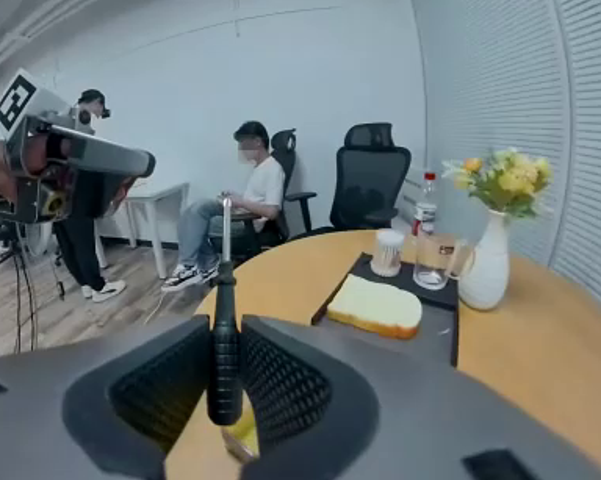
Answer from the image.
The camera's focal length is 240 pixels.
screwdriver pixel: <224, 332>
